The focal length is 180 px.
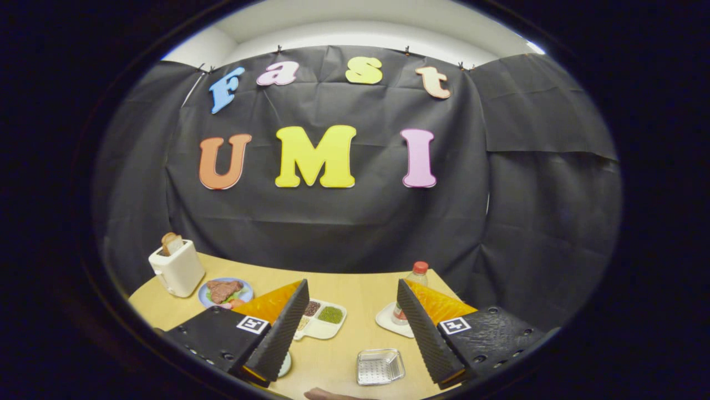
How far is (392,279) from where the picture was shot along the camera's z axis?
0.627m

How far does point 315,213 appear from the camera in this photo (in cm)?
75.0

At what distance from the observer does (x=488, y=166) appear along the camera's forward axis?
73.6 centimetres

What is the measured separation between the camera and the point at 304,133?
2.359ft

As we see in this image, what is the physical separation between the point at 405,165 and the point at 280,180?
556 mm

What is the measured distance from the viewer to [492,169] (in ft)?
2.338

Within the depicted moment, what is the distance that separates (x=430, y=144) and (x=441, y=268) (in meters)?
0.710

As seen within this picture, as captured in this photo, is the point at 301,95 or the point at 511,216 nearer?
the point at 511,216

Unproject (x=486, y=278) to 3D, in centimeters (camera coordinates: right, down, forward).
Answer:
(63.6, 43.1, 64.7)

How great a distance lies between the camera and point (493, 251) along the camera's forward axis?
64.9 cm

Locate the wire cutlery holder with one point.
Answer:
(380, 366)

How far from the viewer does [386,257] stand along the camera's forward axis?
2.590 feet

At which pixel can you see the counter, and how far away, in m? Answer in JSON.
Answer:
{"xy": [355, 291], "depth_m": 0.541}

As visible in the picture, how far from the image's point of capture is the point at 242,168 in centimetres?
67.8

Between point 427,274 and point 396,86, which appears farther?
point 396,86

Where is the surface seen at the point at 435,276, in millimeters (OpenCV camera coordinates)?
(293, 325, 600)

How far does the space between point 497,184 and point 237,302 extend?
1184 millimetres

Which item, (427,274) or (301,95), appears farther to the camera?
(301,95)

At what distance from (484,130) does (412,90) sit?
470 millimetres
